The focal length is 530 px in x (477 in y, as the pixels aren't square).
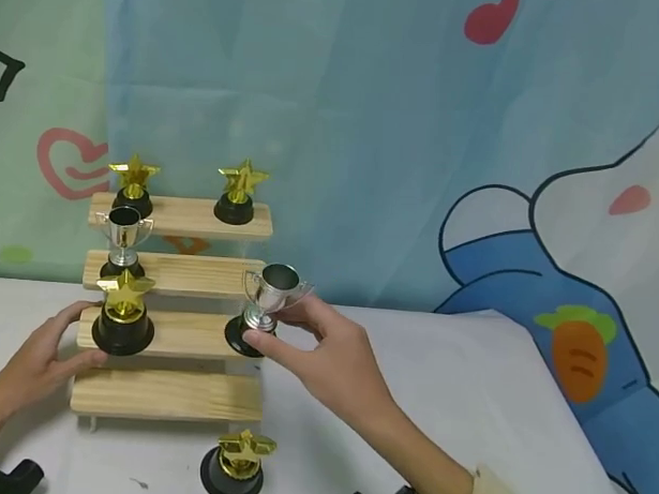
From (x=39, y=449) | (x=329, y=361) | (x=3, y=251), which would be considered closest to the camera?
(x=329, y=361)

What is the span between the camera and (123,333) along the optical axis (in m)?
0.525

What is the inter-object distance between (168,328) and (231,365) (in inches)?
5.48

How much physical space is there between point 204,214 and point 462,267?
0.388m

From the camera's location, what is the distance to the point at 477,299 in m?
0.858

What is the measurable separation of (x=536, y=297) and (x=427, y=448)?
1.508 ft

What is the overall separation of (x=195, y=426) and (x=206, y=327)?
5.23 inches

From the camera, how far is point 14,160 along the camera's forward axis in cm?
53.1

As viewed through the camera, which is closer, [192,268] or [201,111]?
[201,111]

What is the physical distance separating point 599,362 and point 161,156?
620mm

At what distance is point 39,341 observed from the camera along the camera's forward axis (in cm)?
50.1

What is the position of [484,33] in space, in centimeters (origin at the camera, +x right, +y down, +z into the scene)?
(13.0, -20.8, 51.8)

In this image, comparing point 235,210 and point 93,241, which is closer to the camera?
point 235,210

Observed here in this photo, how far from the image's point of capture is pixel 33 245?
2.051ft

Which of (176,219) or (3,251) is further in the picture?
(3,251)

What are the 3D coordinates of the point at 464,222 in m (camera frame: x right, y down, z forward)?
(0.194, -0.042, 0.906)

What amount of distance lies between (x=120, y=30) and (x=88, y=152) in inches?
6.27

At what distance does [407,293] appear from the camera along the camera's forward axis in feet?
2.690

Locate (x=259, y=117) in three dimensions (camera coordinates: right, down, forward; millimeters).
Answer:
(-67, -143, 529)

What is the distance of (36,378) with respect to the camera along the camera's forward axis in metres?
0.485

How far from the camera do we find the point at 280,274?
428 mm

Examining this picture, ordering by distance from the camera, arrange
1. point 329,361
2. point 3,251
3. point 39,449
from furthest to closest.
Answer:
point 3,251, point 39,449, point 329,361

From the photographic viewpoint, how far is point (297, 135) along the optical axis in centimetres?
55.2
